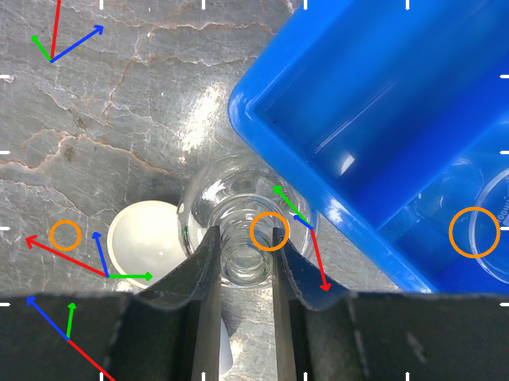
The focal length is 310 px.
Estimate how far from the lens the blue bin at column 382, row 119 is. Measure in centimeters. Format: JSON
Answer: {"value_cm": 19.3}
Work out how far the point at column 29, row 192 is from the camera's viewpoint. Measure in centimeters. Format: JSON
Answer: {"value_cm": 22.6}
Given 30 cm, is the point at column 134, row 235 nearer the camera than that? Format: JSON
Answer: {"value": true}
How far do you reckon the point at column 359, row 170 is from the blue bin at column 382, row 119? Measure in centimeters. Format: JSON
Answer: {"value_cm": 3.5}
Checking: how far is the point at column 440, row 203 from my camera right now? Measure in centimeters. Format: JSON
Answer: {"value_cm": 20.1}
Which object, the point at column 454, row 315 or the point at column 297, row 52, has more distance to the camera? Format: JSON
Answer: {"value": "point at column 297, row 52"}
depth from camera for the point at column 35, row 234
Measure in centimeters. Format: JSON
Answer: {"value_cm": 23.3}
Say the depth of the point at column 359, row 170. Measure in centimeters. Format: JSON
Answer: {"value_cm": 20.1}
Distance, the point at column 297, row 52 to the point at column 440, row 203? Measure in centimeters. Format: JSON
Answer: {"value_cm": 15.0}
